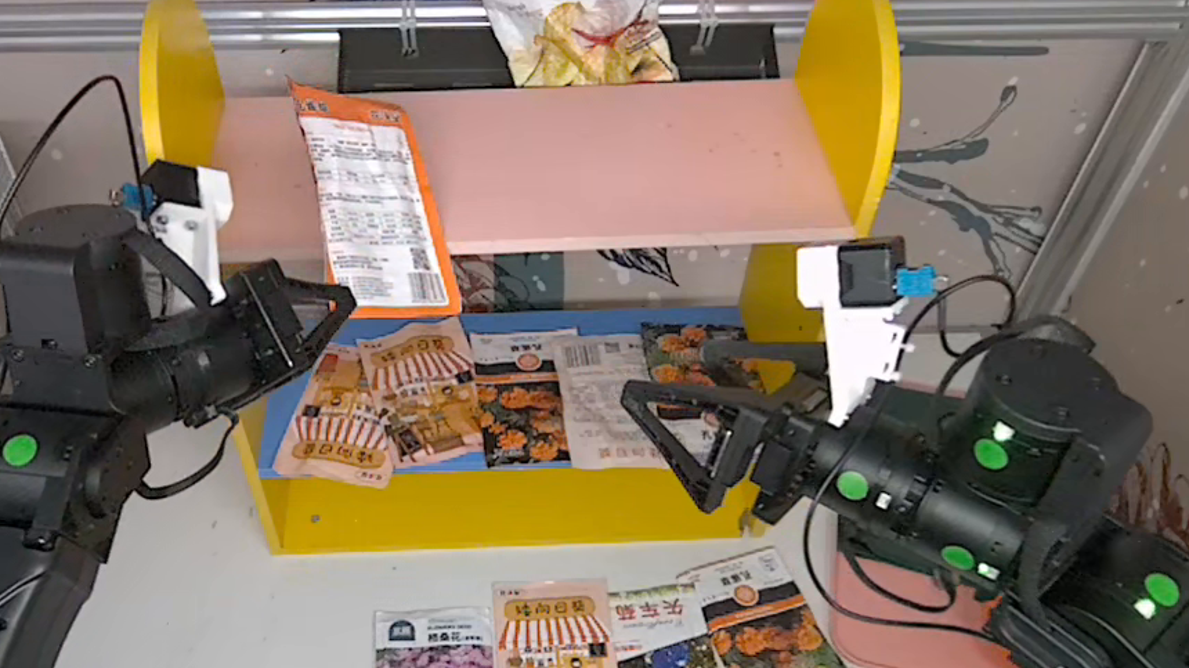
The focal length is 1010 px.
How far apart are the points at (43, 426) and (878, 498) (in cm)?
40.9
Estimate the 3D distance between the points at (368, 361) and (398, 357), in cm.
3.1
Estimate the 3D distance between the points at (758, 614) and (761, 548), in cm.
7.5
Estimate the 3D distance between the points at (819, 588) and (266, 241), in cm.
45.5
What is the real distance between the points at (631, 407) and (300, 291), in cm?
22.4
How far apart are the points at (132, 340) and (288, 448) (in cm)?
43.2
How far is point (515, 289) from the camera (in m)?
1.244
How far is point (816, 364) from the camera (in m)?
0.581
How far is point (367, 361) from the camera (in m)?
1.006
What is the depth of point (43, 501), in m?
0.449
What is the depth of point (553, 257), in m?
1.216
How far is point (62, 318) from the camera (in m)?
0.477
